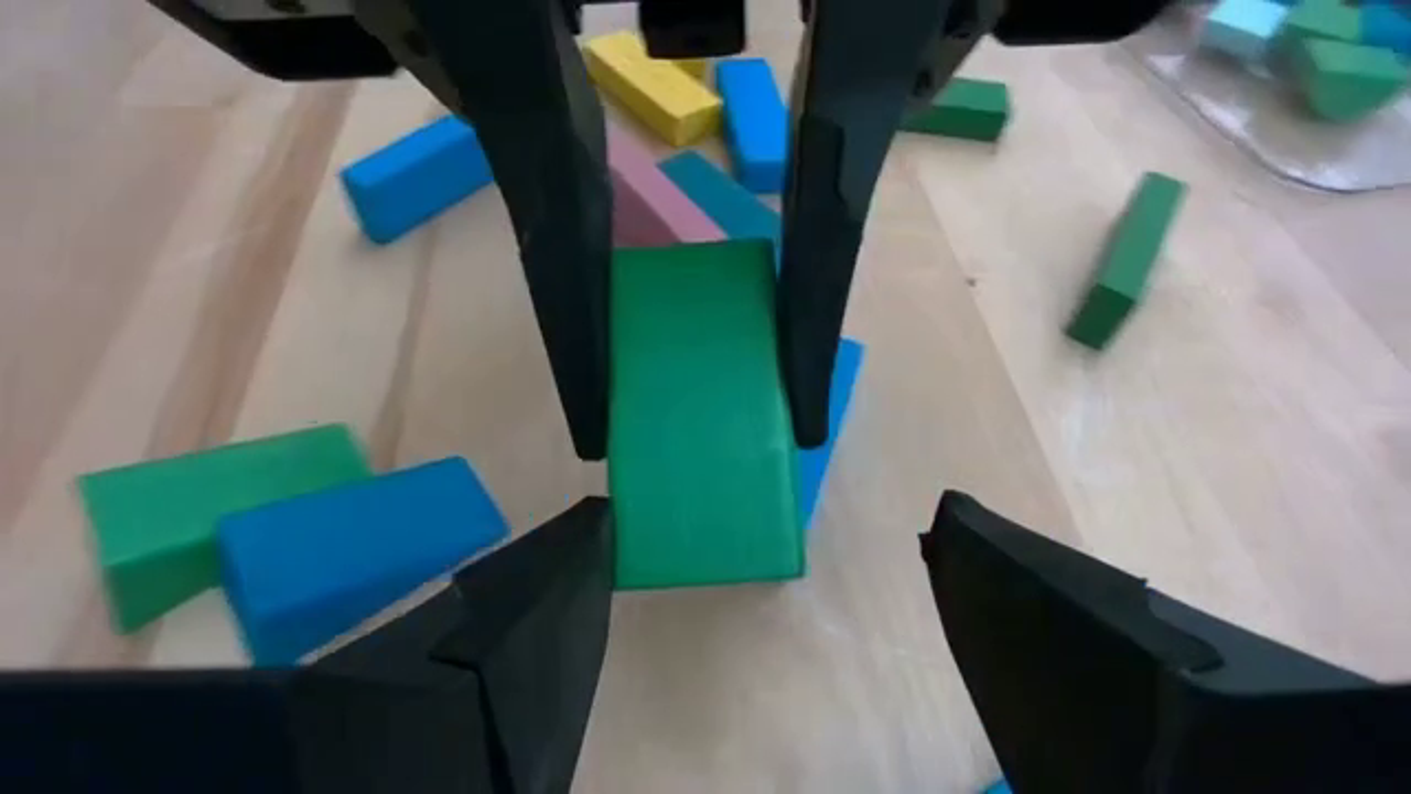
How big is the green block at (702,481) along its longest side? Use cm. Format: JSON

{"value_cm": 5.8}

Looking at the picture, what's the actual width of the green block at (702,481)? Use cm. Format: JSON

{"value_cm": 2.8}

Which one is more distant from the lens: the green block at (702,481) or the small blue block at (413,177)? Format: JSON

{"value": "small blue block"}

